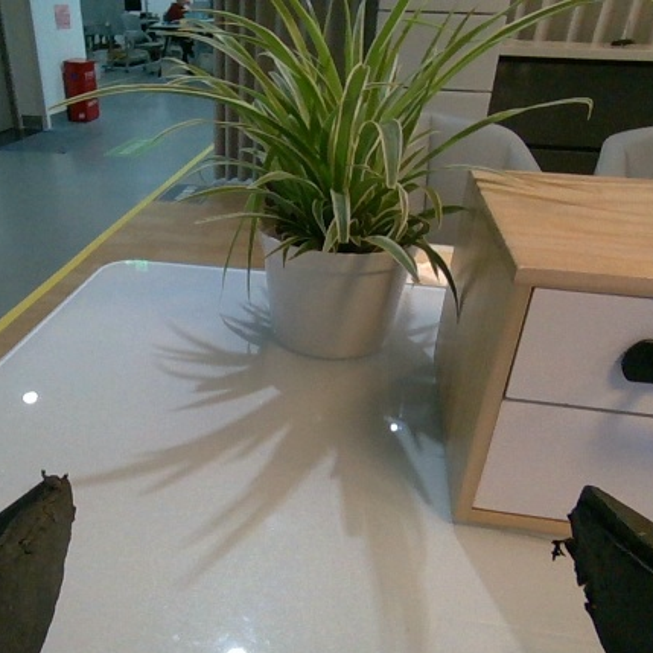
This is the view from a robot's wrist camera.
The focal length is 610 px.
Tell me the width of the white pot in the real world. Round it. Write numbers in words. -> fourteen centimetres
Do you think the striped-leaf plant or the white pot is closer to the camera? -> the striped-leaf plant
